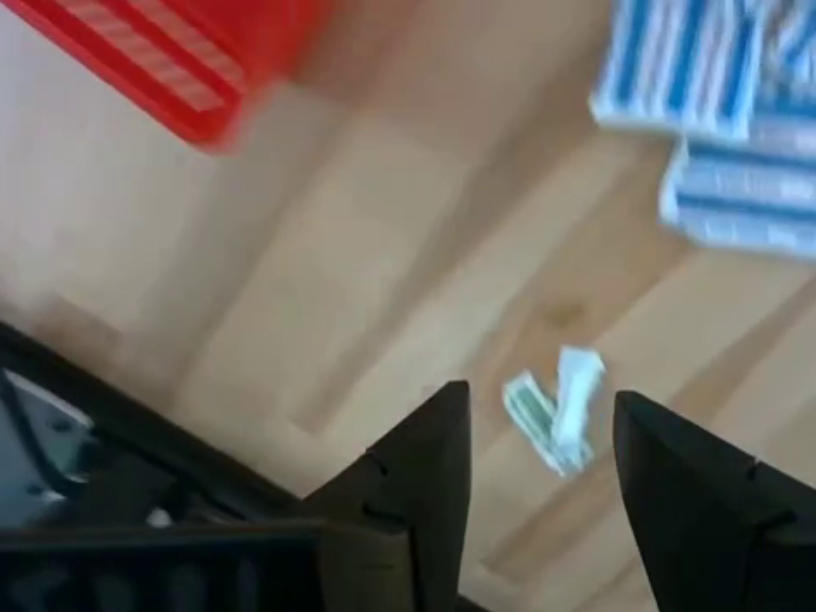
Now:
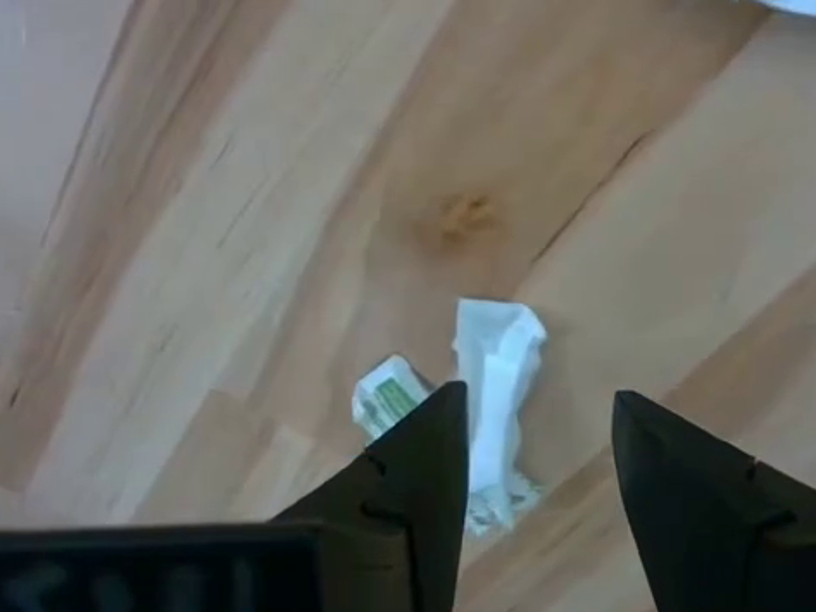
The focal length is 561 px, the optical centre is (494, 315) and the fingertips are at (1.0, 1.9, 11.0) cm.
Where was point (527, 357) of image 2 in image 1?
[594, 377]
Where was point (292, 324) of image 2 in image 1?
[481, 354]
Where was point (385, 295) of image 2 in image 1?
[528, 343]
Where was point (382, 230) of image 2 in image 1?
[532, 313]
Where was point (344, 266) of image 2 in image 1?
[511, 328]
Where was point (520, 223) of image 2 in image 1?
[596, 315]
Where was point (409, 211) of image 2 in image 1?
[545, 306]
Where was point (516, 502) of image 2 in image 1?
[584, 455]
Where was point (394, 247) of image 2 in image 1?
[535, 321]
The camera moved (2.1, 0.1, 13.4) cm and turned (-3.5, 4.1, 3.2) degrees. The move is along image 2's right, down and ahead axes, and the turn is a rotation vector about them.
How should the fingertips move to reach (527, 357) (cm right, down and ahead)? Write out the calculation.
Match in image 1: (594, 377)
Lens distortion: small
With the camera's turn undone = (594, 377) rotated by (3.5, -4.1, -3.2) degrees = (555, 338)
Disparity in x = 555 − 527 = 28 px
Pixels from centre = 555 − 494 = 61 px
Depth = (focal length × move right − pixels from centre × move ahead) / disparity = (561 × 2.1 − 61 × 13.4) / 28 = (1178.1 − 817.4) / 28 = 360.7 / 28 = 12.9 cm
Right of the camera = (x − centre x) × depth / focal length = (527 − 494) × 12.9 / 561 = 0.8 cm
Down from the camera = (y − centre y) × depth / focal length = (357 − 315) × 12.9 / 561 = 1.0 cm
From the fingertips = (right, down, depth) − fingertips = (0.8, 1.0, 12.9) − (1.0, 1.9, 11.0) = (-0.2, -0.9, 1.9) cm
Between the fingers? no
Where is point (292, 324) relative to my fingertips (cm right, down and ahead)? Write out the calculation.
Match in image 1: (481, 354)
Lens distortion: small
With the camera's turn undone = (481, 354) rotated by (3.5, -4.1, -3.2) degrees = (442, 322)
Disparity in x = 442 − 292 = 150 px
Pixels from centre = 442 − 494 = -52 px
Depth = (focal length × move right − pixels from centre × move ahead) / disparity = (561 × 2.1 − (-52) × 13.4) / 150 = (1178.1 − (-696.8)) / 150 = 1874.9 / 150 = 12.5 cm
Right of the camera = (x − centre x) × depth / focal length = (292 − 494) × 12.5 / 561 = -4.5 cm
Down from the camera = (y − centre y) × depth / focal length = (324 − 315) × 12.5 / 561 = 0.2 cm
From the fingertips = (right, down, depth) − fingertips = (-4.5, 0.2, 12.5) − (1.0, 1.9, 11.0) = (-5.5, -1.7, 1.5) cm
Between the fingers? no
